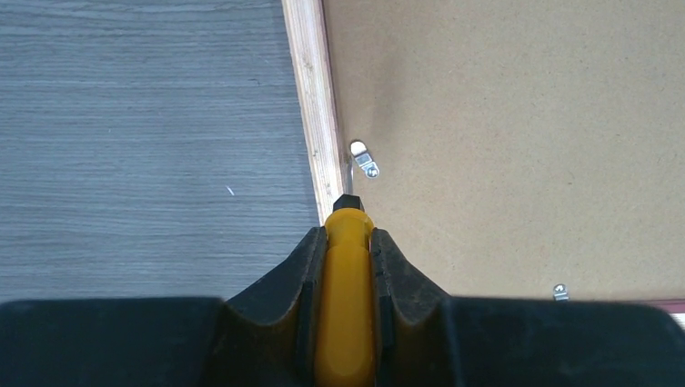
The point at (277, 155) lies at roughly 0.222 m from the camera.
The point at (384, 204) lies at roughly 0.224 m from the camera.
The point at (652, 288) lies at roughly 0.243 m from the camera.
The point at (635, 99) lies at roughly 0.185 m from the camera.
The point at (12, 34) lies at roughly 0.197 m from the camera.
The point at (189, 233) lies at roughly 0.255 m from the camera.
